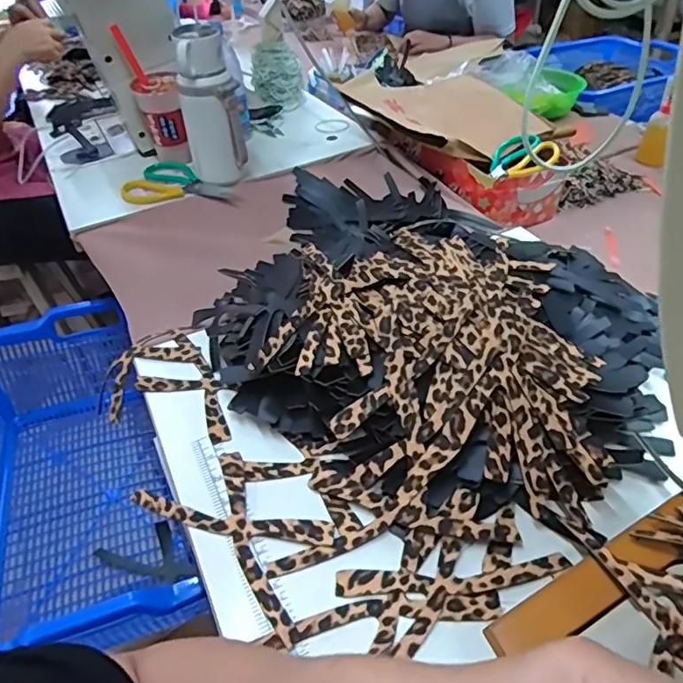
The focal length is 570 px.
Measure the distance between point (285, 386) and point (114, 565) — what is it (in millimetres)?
442

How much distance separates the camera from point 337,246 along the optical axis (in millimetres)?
676

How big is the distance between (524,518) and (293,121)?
0.878m

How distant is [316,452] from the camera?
0.513 meters

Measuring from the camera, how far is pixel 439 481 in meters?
0.467

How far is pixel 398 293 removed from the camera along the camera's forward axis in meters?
0.542

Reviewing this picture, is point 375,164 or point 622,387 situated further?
point 375,164

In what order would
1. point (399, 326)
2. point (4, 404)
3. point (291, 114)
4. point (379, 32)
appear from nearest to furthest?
point (399, 326) → point (4, 404) → point (291, 114) → point (379, 32)

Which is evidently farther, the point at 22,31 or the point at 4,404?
the point at 22,31

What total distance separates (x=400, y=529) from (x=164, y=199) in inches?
24.91

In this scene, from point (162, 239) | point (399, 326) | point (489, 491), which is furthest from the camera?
point (162, 239)

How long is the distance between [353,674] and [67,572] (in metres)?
0.658

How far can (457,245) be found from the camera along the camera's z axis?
60.3 cm

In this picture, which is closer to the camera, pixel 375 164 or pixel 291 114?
pixel 375 164

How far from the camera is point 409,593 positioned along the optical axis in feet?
1.383

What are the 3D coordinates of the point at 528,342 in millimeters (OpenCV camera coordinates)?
(162, 0, 492)

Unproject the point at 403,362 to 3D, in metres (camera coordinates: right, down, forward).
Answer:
(0.054, 0.017, 0.490)

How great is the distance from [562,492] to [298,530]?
20.7 cm

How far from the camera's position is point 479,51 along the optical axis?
5.136 ft

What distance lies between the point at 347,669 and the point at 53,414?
0.866 meters

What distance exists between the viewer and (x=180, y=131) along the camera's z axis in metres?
0.900

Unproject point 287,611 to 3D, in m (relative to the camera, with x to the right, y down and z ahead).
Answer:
(-0.037, 0.188, 0.416)

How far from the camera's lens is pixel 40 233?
1224 millimetres
